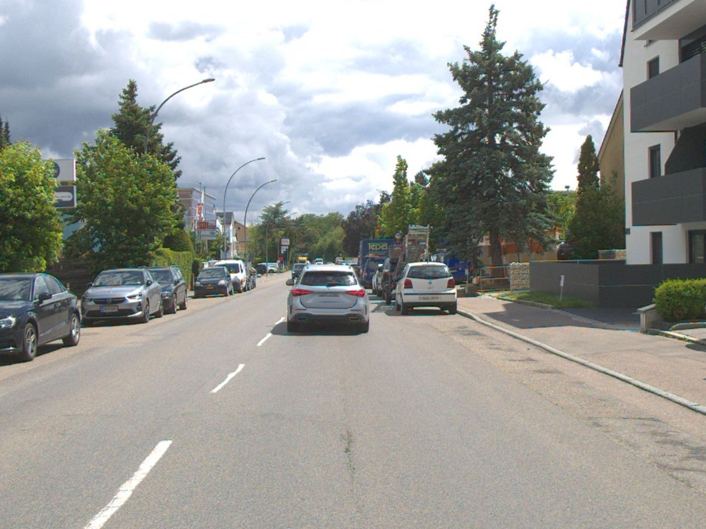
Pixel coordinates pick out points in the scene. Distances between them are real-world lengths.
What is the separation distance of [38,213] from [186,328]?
5957mm

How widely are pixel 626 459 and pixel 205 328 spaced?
52.0 feet

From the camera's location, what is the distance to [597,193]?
44.4 metres

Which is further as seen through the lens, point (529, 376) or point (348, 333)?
point (348, 333)

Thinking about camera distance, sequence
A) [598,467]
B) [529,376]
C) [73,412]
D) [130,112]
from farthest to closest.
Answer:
[130,112]
[529,376]
[73,412]
[598,467]

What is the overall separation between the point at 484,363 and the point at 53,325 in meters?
7.52

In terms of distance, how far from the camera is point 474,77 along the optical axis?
1642 inches

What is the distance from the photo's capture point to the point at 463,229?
4122 centimetres

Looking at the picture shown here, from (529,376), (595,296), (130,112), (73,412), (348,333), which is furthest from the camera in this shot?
(130,112)

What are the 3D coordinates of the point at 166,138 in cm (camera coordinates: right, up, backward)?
(-1290, 829, -6290)

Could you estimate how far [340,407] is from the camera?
9898 millimetres

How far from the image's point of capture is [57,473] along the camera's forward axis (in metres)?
6.83

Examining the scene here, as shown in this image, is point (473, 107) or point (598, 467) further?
point (473, 107)

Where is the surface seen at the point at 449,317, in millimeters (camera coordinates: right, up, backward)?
(2723, -1421, -25894)

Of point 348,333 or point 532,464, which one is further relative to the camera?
point 348,333

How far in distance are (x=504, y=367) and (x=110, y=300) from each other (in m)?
13.2

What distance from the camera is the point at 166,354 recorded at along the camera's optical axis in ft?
51.7

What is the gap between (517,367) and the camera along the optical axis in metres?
13.6

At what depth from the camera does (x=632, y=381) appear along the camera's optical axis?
11.8 m

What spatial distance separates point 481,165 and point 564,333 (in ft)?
74.7

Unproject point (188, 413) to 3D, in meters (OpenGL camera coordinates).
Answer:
(-1.68, -1.45, -9.30)

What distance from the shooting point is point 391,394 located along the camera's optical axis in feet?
35.7

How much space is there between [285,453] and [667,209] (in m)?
21.2
